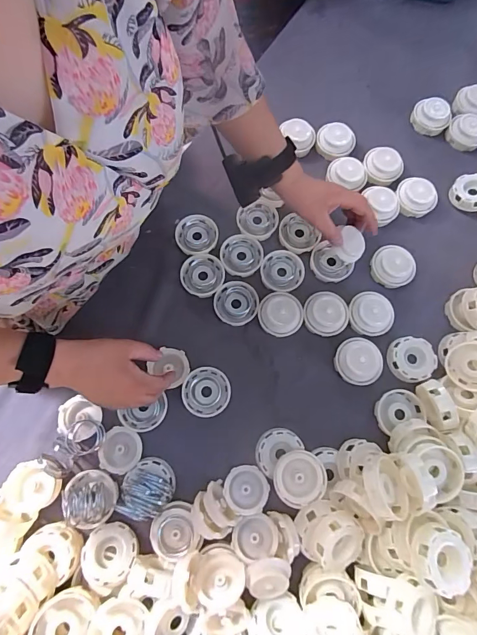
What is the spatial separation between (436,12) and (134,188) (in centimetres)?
73.4

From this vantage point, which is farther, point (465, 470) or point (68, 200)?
point (465, 470)

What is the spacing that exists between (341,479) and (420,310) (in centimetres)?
24.9

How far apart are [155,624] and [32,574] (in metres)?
0.134

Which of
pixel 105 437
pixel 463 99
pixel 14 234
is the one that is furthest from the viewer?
pixel 463 99

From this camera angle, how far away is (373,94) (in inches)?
24.62

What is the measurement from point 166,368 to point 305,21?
66.3 centimetres

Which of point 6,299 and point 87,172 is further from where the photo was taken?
point 6,299

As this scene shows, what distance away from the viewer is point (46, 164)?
0.220 metres

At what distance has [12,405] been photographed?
1.560ft

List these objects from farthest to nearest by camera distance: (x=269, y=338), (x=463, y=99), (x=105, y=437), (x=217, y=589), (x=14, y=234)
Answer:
(x=463, y=99), (x=269, y=338), (x=105, y=437), (x=217, y=589), (x=14, y=234)

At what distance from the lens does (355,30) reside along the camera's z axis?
659mm

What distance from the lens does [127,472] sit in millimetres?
459

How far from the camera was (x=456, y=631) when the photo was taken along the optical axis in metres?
0.401

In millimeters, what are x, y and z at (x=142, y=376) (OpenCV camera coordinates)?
(-102, 62, 400)

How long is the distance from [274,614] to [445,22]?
950 millimetres

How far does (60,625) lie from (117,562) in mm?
68

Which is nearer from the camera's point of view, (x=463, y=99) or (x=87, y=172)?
(x=87, y=172)

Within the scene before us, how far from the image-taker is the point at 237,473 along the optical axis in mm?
468

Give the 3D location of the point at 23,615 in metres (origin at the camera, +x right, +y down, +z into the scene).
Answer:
(-0.207, 0.286, 0.379)

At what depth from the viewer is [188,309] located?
52.1cm

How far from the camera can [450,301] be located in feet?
1.730

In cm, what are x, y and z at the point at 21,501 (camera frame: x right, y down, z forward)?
(-24.5, 20.7, 43.7)
